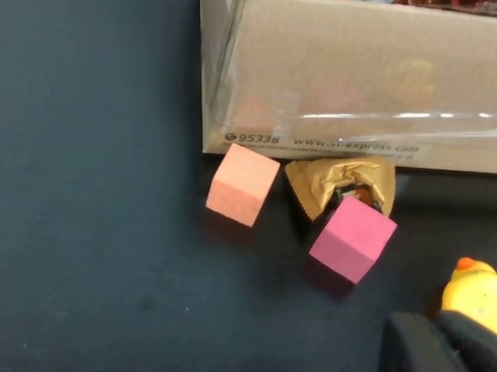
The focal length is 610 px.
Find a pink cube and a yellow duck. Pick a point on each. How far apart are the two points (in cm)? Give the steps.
Pink cube: pixel (352, 240), depth: about 41.7 cm
Yellow duck: pixel (478, 293), depth: about 40.5 cm
Offset across the image: about 8.6 cm
Depth offset = 41.7 - 40.5 = 1.2 cm
Total distance = sqrt(offset across the image^2 + depth offset^2) = sqrt(8.6^2 + 1.2^2) = 8.7 cm
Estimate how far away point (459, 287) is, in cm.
41.4
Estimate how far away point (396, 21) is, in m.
0.363
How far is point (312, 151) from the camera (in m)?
0.478
